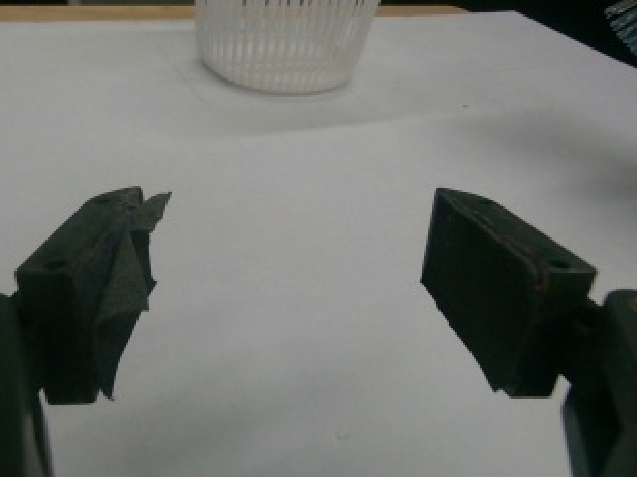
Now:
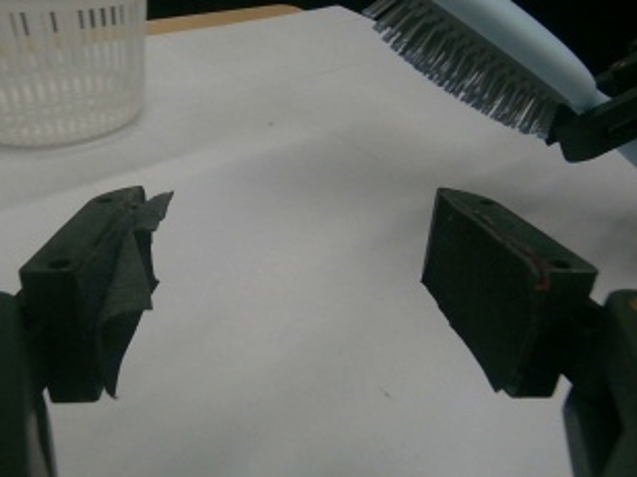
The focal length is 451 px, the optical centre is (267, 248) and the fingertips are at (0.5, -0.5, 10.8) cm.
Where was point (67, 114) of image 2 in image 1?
[292, 70]
